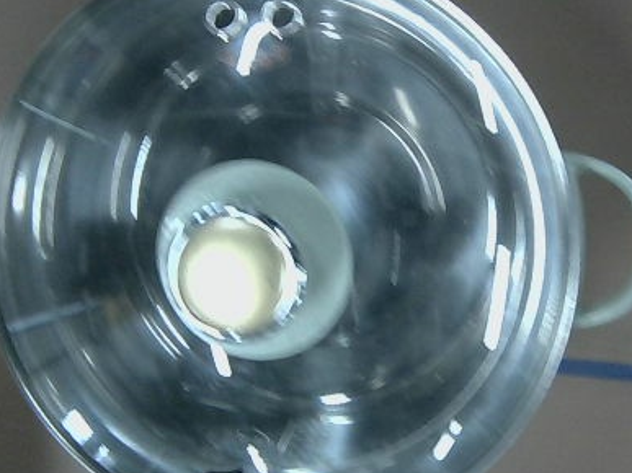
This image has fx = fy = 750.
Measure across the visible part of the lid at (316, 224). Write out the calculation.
Real span ≈ 23.9 cm
Edge pixels: (1, 339), (552, 139)
Apparent span = √((552 − 1)² + (339 − 139)²) = 586 px
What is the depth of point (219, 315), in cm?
24.4
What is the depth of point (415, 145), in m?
0.333
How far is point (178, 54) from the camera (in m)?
0.313
